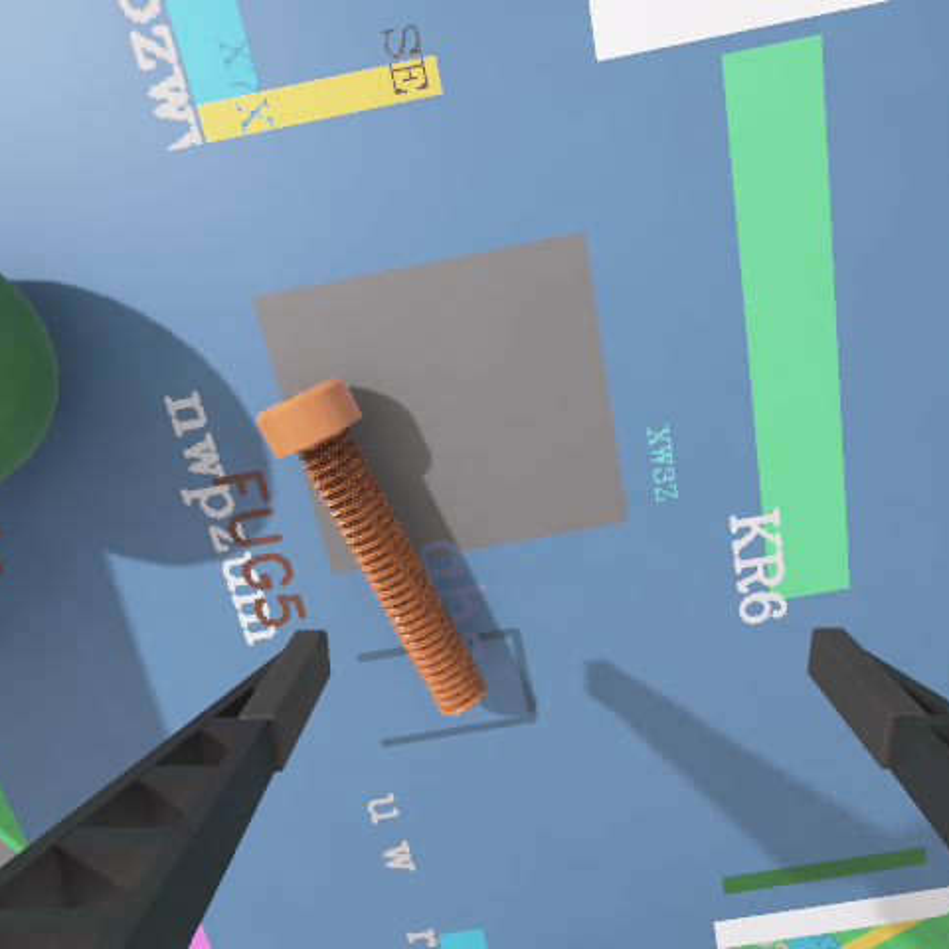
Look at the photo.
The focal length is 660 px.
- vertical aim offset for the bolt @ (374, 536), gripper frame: Up by 0.007 m.
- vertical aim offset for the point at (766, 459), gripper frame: Up by 0.025 m.
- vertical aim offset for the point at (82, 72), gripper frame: Up by 0.124 m.
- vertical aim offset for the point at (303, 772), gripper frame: Down by 0.083 m.
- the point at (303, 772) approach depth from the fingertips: 0.066 m.
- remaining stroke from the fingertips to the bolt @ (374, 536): 0.047 m.
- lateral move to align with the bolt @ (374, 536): Left by 0.049 m.
